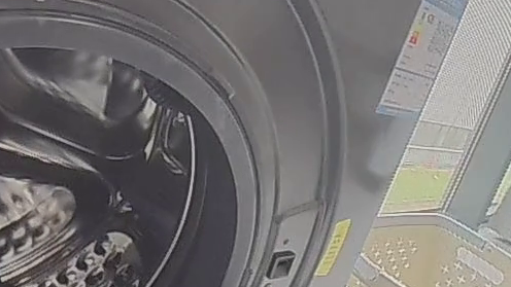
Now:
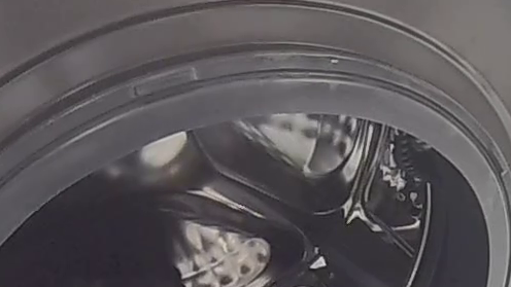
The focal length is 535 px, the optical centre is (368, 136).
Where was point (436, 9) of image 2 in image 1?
out of view
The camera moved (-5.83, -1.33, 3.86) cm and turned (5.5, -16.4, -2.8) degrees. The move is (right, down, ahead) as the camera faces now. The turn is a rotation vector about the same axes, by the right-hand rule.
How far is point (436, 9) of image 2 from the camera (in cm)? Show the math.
Match in image 1: out of view, so can't triangulate
Depth ≈ 21.0 cm
